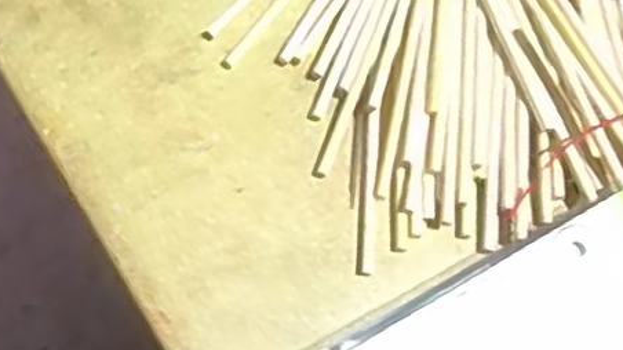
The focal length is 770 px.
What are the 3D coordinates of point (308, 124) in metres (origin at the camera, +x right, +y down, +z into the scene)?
(-0.002, -0.022, 0.347)

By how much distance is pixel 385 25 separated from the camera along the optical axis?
0.36 metres

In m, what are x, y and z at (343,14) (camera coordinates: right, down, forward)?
(0.014, -0.074, 0.365)

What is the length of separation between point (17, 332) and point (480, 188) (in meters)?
0.81

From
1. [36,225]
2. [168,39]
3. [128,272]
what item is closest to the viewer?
[128,272]

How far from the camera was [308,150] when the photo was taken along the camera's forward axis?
342 mm

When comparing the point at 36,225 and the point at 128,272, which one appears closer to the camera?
the point at 128,272

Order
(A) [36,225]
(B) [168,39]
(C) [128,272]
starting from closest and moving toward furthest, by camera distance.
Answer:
(C) [128,272] < (B) [168,39] < (A) [36,225]

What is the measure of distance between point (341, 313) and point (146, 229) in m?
0.09

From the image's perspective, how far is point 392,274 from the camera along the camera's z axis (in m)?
0.33

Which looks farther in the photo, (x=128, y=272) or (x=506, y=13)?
(x=506, y=13)

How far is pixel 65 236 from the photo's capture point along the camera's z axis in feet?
3.34

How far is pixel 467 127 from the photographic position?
13.71 inches

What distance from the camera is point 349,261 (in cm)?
32.6

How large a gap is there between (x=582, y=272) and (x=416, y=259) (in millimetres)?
60

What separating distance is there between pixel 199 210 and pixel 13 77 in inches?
4.13

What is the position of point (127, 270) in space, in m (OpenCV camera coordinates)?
(-0.075, 0.039, 0.308)

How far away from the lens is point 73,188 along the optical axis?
0.32 m

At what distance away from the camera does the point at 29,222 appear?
1.02 metres

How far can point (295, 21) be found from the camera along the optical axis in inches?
14.35

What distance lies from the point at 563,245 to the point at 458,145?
2.29 inches

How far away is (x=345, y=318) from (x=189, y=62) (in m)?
0.13

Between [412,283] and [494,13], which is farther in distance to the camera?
[494,13]
